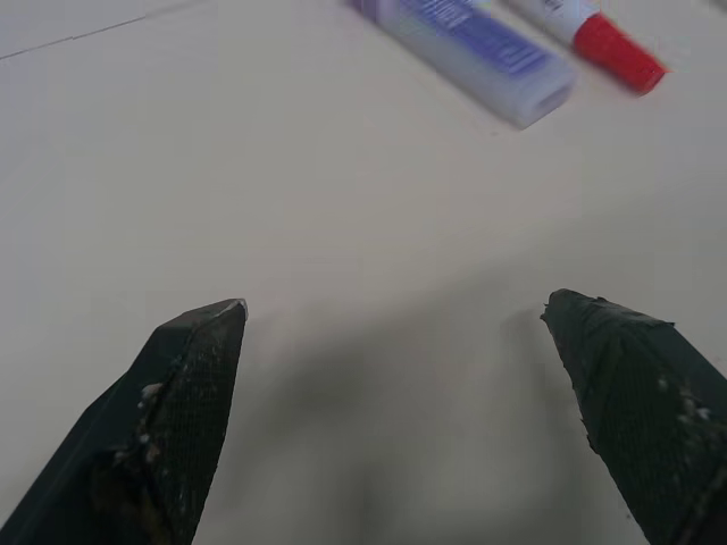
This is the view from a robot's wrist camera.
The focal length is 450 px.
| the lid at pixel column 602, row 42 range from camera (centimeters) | 15.6 |
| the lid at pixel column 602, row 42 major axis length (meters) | 0.034 |
